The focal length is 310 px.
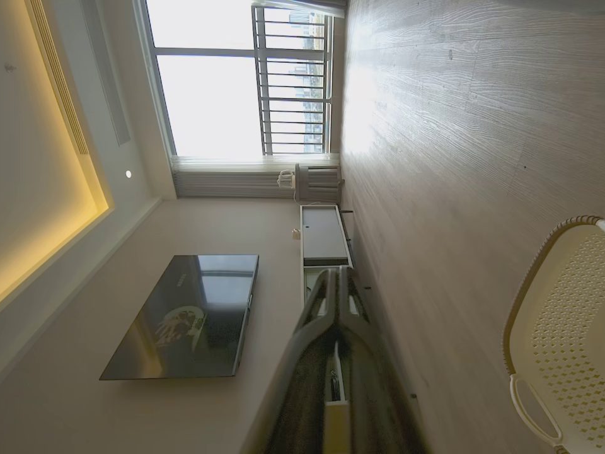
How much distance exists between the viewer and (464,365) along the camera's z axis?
35.83 inches

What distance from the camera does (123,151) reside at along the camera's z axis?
348.2cm

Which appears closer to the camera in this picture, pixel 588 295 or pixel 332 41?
pixel 588 295

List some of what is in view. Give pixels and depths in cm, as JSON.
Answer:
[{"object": "low cabinet", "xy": [324, 236], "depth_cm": 224.1}, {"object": "television", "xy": [186, 314], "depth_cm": 208.2}, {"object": "basket", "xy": [595, 334], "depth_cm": 41.8}]

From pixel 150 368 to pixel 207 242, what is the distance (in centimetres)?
138.5

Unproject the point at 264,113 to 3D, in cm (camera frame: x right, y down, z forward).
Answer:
(-43.2, -131.7, 361.9)

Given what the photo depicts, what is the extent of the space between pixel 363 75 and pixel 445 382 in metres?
1.999

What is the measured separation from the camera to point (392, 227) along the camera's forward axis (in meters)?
1.599

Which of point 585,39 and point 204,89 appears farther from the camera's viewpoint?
point 204,89

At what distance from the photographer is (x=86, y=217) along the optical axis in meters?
3.030

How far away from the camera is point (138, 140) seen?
146.38 inches

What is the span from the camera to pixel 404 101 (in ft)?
4.463

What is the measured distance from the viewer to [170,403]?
5.397ft

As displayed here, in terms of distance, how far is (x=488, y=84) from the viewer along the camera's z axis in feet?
2.401

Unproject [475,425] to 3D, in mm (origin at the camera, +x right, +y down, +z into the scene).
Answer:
(508, 588, 850)

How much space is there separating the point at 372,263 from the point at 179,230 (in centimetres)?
206.1

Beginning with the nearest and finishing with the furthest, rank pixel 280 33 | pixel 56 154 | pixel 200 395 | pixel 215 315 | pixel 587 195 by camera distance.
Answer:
pixel 587 195, pixel 200 395, pixel 215 315, pixel 56 154, pixel 280 33

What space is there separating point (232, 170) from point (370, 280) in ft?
7.373
